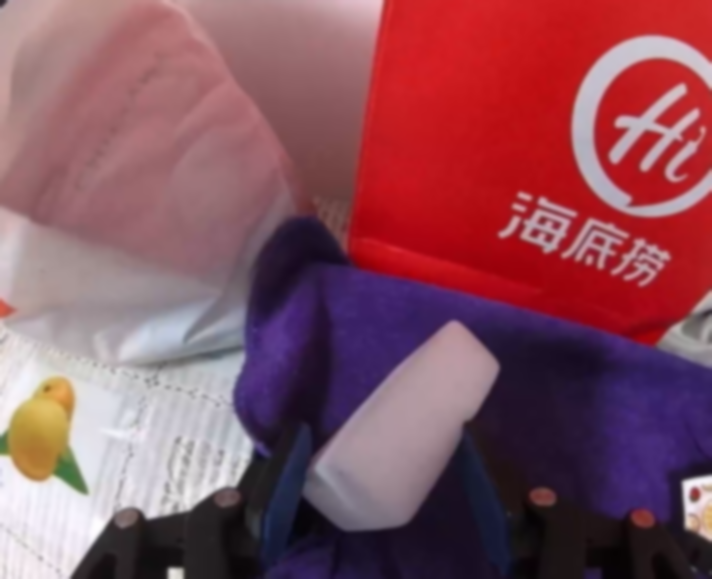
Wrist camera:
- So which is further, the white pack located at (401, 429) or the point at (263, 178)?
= point at (263, 178)
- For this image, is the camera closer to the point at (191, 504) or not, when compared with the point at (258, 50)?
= yes
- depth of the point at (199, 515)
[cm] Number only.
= 6.1
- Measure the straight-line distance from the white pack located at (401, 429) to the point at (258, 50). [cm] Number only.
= 24.1
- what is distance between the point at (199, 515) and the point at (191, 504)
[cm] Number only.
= 9.2
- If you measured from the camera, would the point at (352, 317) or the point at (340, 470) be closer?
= point at (340, 470)
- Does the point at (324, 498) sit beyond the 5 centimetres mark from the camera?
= yes
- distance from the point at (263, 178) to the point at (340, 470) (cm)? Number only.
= 12.0
